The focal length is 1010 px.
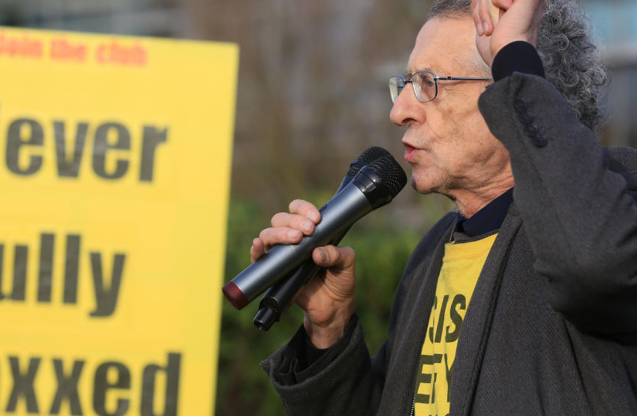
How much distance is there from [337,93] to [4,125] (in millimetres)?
8311

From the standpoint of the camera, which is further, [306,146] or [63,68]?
[306,146]

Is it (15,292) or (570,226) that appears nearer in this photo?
(570,226)

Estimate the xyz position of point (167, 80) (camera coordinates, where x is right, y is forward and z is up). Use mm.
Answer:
(-501, 3327, 422)

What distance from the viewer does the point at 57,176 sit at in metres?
3.30

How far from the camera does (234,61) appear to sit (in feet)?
10.9

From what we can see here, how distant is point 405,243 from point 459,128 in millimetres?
3450

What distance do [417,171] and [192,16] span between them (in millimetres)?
10624

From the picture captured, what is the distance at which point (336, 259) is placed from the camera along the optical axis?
222 cm

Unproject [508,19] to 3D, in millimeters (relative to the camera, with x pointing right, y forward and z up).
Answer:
(360, 1913, 356)

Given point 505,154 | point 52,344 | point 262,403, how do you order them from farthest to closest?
point 262,403 > point 52,344 > point 505,154

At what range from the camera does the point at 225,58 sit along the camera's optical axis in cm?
332

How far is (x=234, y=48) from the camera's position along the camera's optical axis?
3350 millimetres

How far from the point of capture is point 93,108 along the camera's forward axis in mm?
3343

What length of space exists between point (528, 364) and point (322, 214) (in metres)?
0.55

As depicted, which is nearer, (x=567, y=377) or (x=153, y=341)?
(x=567, y=377)

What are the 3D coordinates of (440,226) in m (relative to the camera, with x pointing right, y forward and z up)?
(0.29, 2.42, -0.04)

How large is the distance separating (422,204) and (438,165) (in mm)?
3873

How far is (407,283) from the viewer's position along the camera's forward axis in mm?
2469

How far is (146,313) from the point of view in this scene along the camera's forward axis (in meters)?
3.26

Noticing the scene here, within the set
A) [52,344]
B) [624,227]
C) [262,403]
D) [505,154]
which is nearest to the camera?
[624,227]

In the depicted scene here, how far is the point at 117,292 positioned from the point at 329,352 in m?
1.15

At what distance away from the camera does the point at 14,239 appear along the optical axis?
10.7 ft
